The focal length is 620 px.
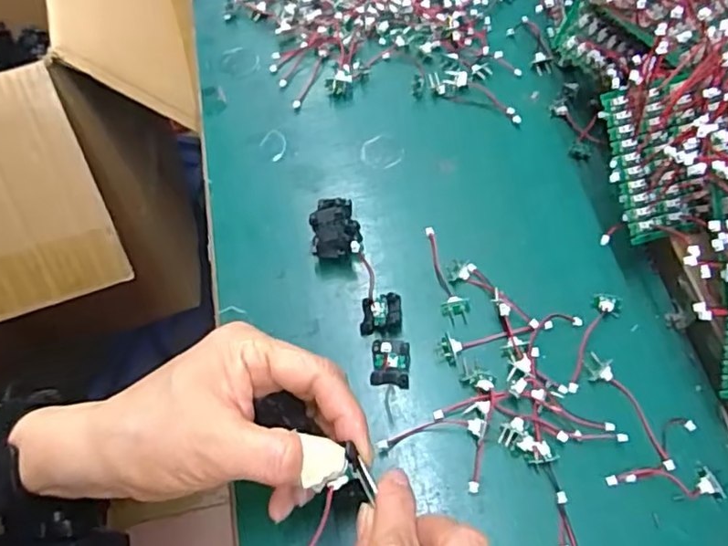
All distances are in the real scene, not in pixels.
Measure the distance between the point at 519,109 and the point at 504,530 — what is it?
0.269m

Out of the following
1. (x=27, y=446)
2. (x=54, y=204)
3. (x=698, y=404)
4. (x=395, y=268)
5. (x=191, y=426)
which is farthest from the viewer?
(x=54, y=204)

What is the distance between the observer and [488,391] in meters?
0.324

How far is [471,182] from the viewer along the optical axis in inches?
15.96

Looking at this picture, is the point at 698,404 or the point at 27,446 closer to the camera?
the point at 27,446

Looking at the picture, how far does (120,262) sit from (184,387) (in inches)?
11.50

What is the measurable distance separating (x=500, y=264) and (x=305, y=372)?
160 millimetres

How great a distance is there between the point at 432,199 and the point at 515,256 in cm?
6.5

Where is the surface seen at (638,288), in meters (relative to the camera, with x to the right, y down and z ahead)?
(0.159, 0.009, 0.354)

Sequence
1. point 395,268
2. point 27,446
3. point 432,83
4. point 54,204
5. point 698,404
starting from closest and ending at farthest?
point 27,446
point 698,404
point 395,268
point 432,83
point 54,204

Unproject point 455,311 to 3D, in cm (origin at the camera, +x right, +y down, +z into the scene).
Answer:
(5.3, 2.2, 35.6)

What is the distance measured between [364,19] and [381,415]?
0.989ft

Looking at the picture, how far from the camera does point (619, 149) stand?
1.073ft

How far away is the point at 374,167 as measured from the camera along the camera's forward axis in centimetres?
41.3

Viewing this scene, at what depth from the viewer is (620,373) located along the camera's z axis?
0.327 m

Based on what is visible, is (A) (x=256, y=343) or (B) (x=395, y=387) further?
(B) (x=395, y=387)

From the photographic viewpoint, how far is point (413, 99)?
436mm

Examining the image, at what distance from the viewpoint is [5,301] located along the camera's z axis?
500mm

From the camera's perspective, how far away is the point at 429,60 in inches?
17.80

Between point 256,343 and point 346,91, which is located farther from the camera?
point 346,91

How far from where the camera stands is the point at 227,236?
40.1cm

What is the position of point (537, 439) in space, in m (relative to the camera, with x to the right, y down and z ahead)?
(0.087, 0.084, 0.311)

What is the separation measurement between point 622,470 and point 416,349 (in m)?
0.122
